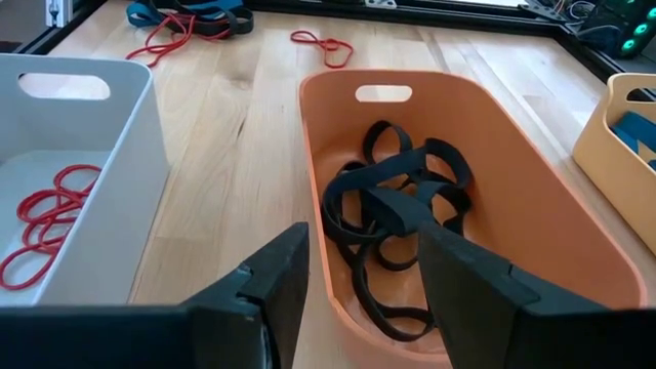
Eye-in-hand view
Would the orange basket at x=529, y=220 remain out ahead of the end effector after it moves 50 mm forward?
Yep
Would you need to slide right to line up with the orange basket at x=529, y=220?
Yep
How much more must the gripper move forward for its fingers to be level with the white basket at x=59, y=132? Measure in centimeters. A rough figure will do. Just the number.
16
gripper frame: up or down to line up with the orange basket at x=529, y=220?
down
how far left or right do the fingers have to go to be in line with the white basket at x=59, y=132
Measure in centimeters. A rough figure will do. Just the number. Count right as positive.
-22
